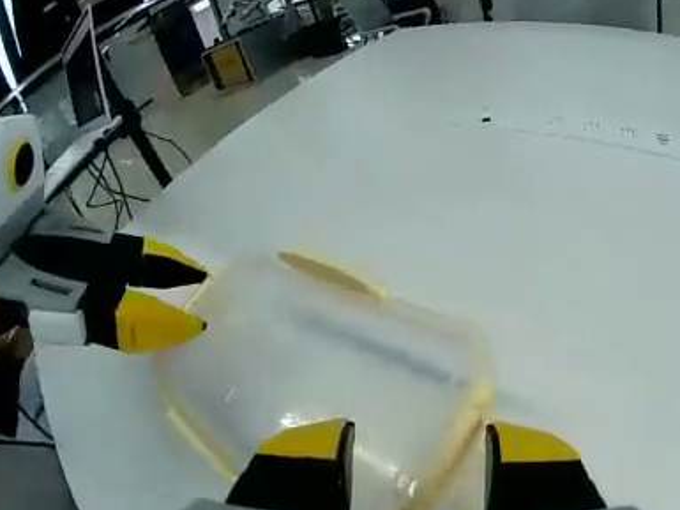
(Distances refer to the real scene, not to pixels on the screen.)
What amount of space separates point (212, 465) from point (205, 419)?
0.123ft

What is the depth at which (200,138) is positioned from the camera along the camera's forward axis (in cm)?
315.9

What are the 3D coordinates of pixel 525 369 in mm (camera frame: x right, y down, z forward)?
(103, 67, 186)

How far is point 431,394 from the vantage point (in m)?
0.199

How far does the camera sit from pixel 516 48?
1.909 feet

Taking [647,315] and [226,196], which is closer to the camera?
[647,315]

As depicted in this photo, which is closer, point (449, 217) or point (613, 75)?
point (449, 217)

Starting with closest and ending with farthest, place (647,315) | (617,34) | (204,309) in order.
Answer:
(647,315), (204,309), (617,34)

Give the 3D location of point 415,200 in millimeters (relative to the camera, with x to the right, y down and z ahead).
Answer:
(68, -50, 332)

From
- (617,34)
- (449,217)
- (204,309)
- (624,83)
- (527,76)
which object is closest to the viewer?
(449,217)

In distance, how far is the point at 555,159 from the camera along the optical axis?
305 millimetres

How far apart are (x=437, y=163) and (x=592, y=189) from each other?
0.523 feet

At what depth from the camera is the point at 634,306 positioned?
17.9cm

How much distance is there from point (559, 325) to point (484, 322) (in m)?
0.048

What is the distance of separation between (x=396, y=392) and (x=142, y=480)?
21.0cm

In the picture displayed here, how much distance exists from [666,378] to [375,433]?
17.2 cm

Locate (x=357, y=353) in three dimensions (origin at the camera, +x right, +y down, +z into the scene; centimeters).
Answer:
(1.0, 6.5, 23.8)

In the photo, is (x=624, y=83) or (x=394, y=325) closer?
(x=394, y=325)

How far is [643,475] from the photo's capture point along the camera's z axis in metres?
0.114

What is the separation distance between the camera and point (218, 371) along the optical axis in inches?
10.61

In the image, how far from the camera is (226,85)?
451.7 cm

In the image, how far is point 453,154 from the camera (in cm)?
36.7

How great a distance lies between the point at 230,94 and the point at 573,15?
427.0 centimetres
